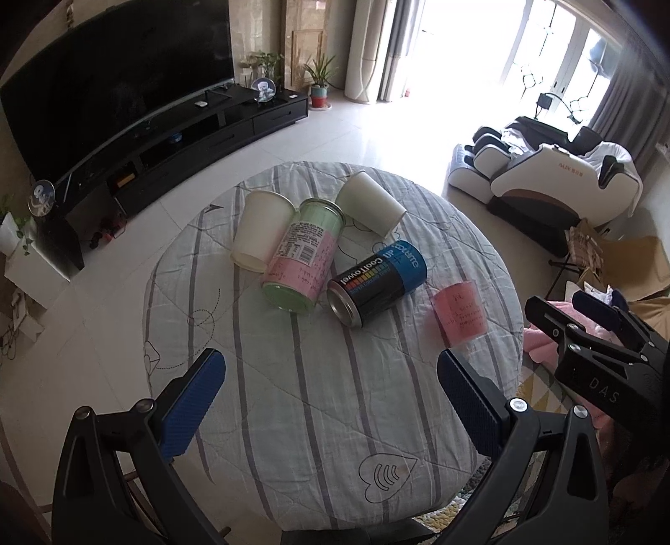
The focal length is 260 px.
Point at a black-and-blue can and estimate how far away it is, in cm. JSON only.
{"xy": [373, 284], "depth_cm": 26.9}
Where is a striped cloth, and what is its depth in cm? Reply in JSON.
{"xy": [329, 424], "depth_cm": 24.4}
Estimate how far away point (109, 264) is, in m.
1.07
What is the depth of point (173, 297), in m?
0.30
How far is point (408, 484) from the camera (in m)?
0.21
